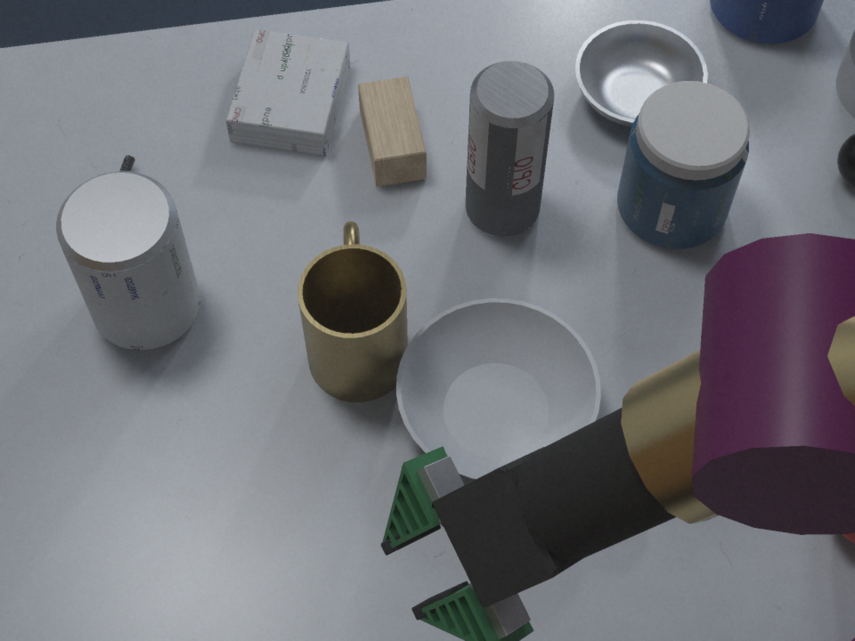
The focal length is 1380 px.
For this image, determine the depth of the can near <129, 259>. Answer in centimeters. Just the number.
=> 83.1
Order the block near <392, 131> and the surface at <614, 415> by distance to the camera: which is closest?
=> surface at <614, 415>
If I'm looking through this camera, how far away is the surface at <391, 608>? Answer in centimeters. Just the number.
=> 83.8
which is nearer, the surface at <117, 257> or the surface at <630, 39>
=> surface at <117, 257>
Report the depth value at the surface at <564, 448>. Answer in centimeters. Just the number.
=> 62.1
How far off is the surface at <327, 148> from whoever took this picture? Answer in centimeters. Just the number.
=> 100.2
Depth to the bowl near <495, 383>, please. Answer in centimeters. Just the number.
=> 90.9
